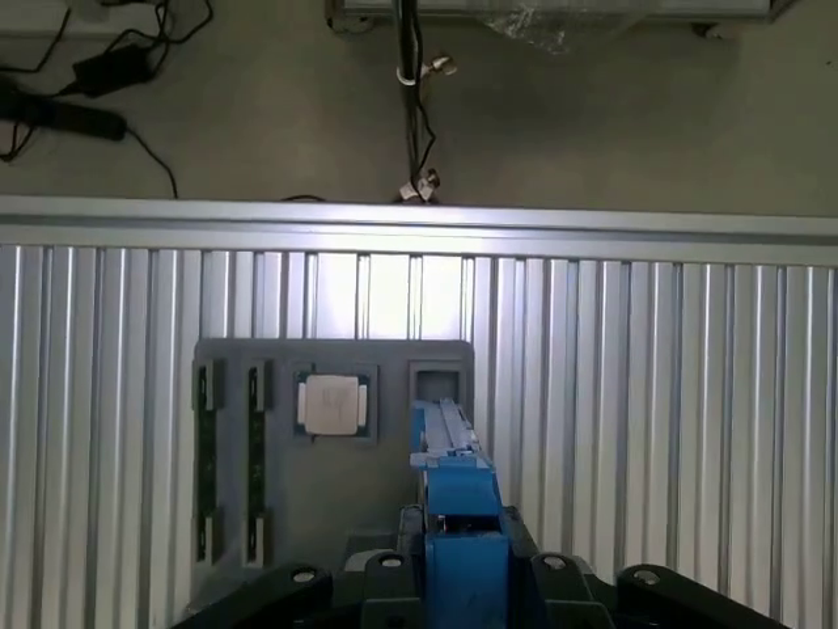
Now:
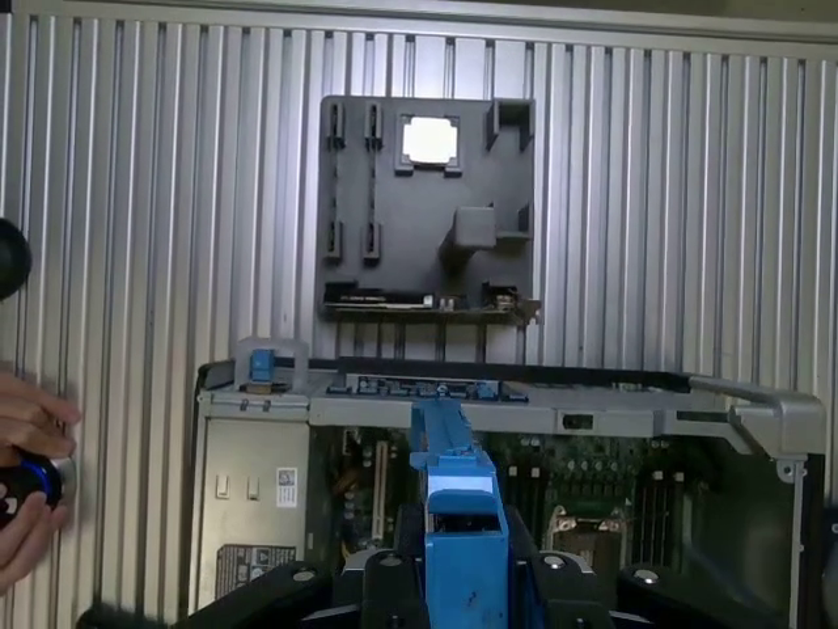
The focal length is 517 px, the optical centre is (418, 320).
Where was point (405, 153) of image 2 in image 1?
[300, 423]
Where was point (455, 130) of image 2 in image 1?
[365, 390]
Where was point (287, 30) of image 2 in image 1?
[153, 251]
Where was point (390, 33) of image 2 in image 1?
[285, 250]
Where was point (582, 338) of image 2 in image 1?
out of view
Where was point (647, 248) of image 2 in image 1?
[624, 524]
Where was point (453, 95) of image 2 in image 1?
[368, 332]
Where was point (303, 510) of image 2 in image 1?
out of view
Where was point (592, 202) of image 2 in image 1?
[551, 467]
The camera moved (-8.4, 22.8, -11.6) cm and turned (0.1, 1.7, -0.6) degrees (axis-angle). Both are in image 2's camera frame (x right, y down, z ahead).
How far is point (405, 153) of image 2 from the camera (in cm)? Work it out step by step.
In image 1: (300, 423)
Lens distortion: small
Corrected for the turn = (300, 423) rotated by (-0.1, -1.7, 0.6) degrees = (283, 423)
Parallax in y = 423 - 153 = 270 px
Pixels from centre = 423 - 320 = 103 px
Depth = (focal length · move down - pixels from centre · move ahead) / parallax = (517 · 22.8 - 103 · (-11.6)) / 270 = (11787.6 - (-1194.8)) / 270 = 12982.4 / 270 = 48.1 cm
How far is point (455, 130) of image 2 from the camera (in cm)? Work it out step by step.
In image 1: (365, 390)
Lens distortion: small
Corrected for the turn = (365, 390) rotated by (-0.1, -1.7, 0.6) degrees = (349, 391)
Parallax in y = 391 - 130 = 261 px
Pixels from centre = 391 - 320 = 71 px
Depth = (focal length · move down - pixels from centre · move ahead) / parallax = (517 · 22.8 - 71 · (-11.6)) / 261 = (11787.6 - (-823.6)) / 261 = 12611.2 / 261 = 48.3 cm
